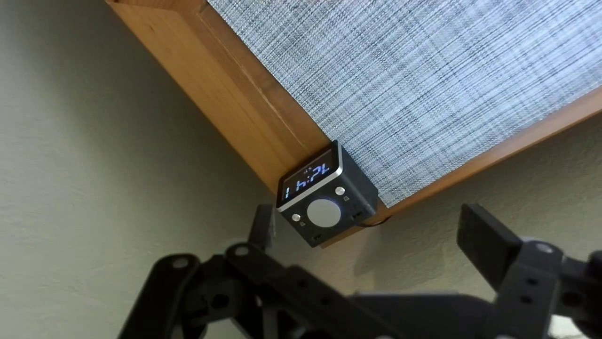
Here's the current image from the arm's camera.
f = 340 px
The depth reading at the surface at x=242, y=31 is 38 cm.
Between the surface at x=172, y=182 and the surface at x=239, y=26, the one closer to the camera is the surface at x=239, y=26.
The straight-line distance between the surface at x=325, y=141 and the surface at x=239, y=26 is 16 cm.
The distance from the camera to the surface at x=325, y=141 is 42 cm.
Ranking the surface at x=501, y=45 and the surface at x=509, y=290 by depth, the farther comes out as the surface at x=501, y=45.
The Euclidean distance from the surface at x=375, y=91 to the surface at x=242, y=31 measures 16 cm.
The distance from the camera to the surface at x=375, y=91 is 39 cm.
